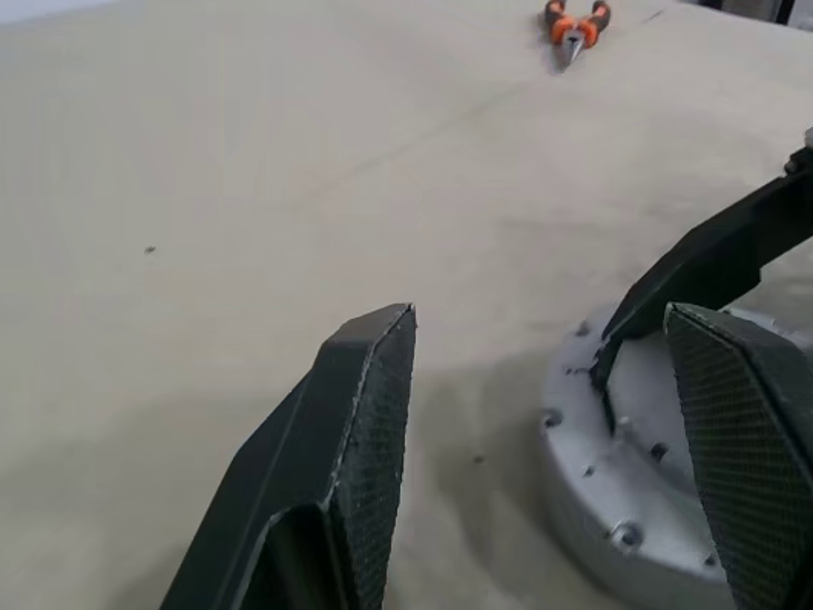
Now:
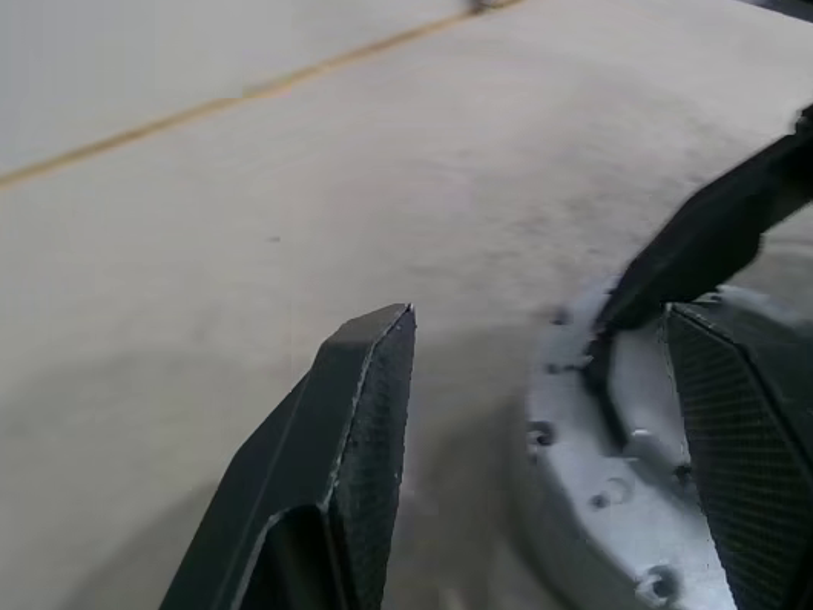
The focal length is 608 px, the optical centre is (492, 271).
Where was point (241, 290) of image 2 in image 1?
hidden
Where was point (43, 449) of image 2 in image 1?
hidden
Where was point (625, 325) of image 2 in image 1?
moved
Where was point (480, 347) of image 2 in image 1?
hidden
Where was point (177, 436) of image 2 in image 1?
hidden
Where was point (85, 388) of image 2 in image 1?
hidden
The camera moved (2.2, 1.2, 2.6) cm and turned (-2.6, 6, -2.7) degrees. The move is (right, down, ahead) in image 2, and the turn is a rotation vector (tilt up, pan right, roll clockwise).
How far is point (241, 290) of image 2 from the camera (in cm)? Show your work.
Match in image 1: hidden, so can't triangulate
Estimated depth ≈ 19.7 cm
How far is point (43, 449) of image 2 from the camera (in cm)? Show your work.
Match in image 1: hidden, so can't triangulate
Estimated depth ≈ 14.8 cm
